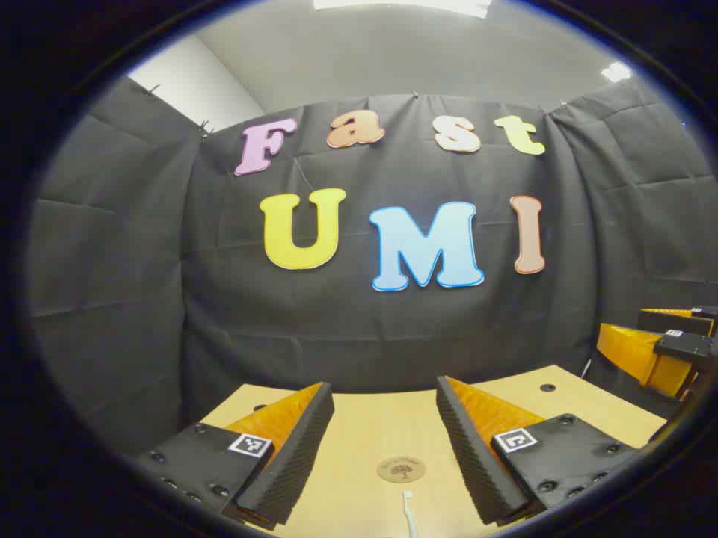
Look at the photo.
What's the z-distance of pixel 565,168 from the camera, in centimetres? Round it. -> 57 cm
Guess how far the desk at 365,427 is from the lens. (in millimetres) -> 441 mm
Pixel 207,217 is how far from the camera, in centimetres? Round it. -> 75 cm
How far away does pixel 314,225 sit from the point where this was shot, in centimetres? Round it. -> 71 cm
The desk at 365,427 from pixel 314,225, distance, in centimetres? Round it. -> 64 cm
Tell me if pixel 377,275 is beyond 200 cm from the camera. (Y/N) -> N
